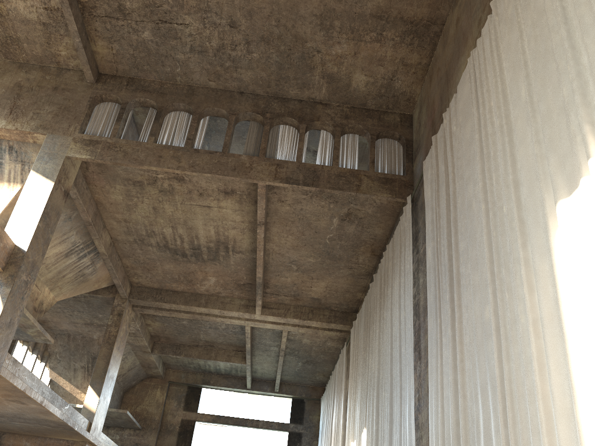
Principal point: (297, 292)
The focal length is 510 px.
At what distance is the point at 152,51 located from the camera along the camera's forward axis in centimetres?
1216

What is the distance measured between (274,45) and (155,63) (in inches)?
119

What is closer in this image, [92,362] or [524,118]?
[524,118]

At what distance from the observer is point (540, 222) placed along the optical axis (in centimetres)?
528

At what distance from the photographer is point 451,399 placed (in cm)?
709

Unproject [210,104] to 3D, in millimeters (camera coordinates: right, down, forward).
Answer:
(-2152, -4654, 12648)

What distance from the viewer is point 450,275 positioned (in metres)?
7.91

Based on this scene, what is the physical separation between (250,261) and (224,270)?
1.18 m

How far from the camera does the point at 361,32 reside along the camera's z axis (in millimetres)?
11207

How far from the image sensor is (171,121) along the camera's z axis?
12.7 m

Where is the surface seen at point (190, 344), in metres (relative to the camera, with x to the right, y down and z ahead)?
(-4.78, 2.36, 22.89)

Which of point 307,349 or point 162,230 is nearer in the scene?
point 162,230

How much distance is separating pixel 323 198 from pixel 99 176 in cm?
573

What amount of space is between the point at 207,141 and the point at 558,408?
15.4 meters

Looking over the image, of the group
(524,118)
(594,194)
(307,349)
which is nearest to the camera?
(594,194)

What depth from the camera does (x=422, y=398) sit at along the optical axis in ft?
30.1

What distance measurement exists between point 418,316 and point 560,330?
5.45m

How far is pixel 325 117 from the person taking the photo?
12.7 metres

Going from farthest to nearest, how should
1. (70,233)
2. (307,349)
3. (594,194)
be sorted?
(307,349)
(70,233)
(594,194)

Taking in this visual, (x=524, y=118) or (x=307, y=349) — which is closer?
(x=524, y=118)

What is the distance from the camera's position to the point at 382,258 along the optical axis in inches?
544

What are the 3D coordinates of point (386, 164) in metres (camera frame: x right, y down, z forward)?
(2.22, -3.17, 12.68)

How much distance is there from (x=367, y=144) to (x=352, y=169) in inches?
213
